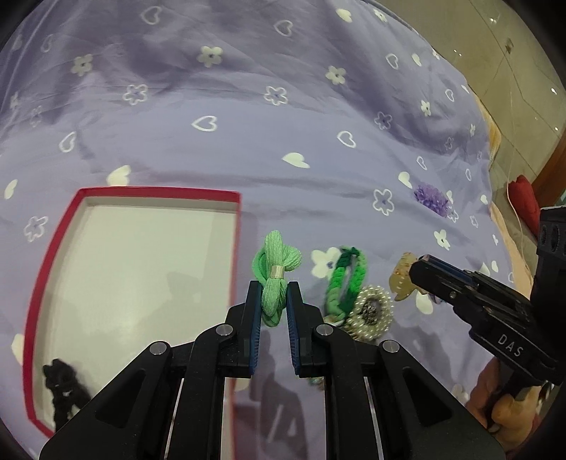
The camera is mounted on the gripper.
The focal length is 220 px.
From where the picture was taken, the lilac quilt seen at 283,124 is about 0.32 m away.
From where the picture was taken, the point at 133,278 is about 0.18 m away.
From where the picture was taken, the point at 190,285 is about 0.18 m away.
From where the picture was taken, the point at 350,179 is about 0.30 m away.
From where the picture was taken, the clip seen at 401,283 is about 0.15 m away.
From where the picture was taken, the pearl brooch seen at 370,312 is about 0.20 m away.
